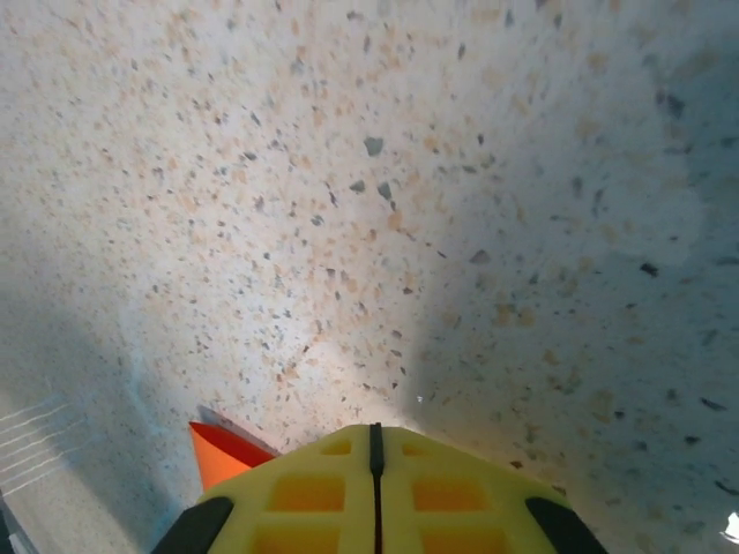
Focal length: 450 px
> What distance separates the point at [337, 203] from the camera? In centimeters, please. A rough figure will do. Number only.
10
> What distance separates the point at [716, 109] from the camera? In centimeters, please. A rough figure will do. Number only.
5
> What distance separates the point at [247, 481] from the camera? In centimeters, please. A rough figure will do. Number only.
7
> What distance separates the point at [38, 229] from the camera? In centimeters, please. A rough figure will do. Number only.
22
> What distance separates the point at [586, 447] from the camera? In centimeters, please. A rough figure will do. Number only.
8
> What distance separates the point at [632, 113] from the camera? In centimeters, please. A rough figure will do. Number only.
6
